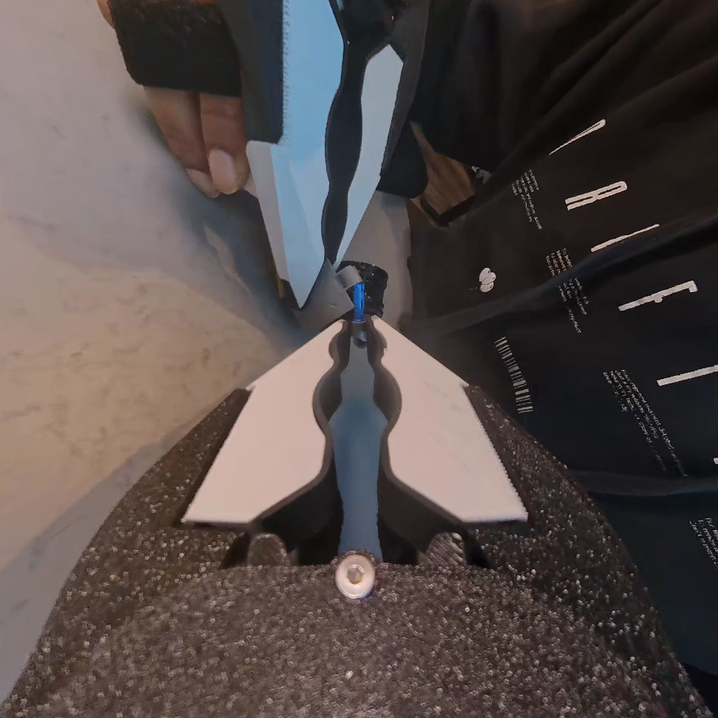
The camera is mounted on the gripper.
Operator: Quick one: depth of the spot at [103, 337]? [meters]
Robot: 0.111
Operator: Check: the spot at [415, 125] nearer than 0.81 m to camera? Write 1 for yes and 0 for no.
Robot: 1
Operator: Depth reading at the spot at [138, 153]? [meters]
Robot: 0.137
Operator: The spot at [232, 146] to the spot at [657, 469], how far? [meters]
Robot: 0.249
Operator: So which is further, the spot at [657, 469] or the spot at [66, 148]?
Robot: spot at [657, 469]
